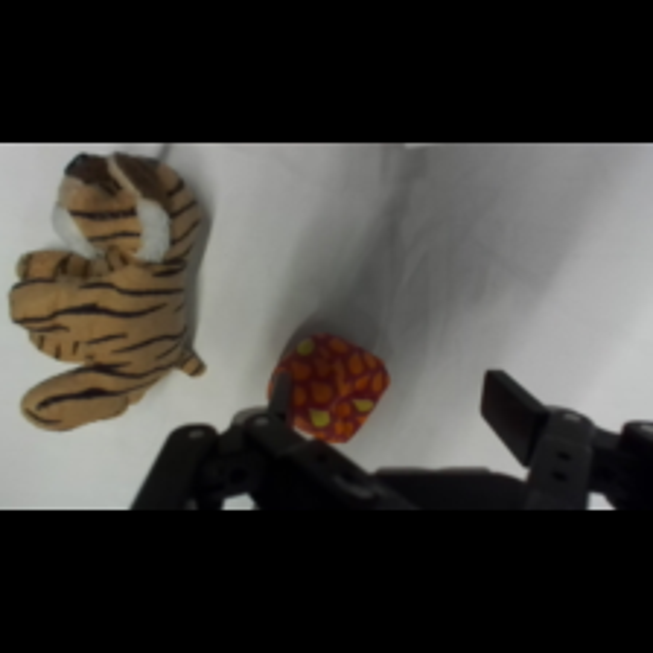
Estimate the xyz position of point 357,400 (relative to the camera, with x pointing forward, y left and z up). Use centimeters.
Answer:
(19.5, -1.6, -3.9)

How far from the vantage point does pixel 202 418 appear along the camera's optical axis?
0.812 feet

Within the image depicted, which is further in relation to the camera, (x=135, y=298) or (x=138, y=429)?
(x=138, y=429)

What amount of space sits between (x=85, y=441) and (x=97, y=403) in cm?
10.4

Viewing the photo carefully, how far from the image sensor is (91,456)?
0.831 feet

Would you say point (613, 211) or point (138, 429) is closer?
point (613, 211)

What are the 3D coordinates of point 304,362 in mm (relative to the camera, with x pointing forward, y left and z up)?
(189, 12, -17)

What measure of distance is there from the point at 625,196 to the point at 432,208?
0.117m

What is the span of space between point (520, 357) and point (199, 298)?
217mm

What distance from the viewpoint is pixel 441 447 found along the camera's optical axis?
10.31 inches

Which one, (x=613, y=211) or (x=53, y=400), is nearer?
(x=53, y=400)

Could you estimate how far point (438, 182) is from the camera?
0.207 metres

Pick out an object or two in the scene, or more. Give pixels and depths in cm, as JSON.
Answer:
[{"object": "white worktop", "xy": [482, 249], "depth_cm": 21.9}, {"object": "tiger-striped plush toy", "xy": [109, 313], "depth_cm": 16.4}, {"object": "red ball", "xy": [327, 386], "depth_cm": 18.3}]

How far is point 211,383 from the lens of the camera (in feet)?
0.786

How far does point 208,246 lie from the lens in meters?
0.213

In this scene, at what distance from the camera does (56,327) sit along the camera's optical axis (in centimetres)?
16.2

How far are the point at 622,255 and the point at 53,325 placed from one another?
321 millimetres

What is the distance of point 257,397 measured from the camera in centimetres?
24.4
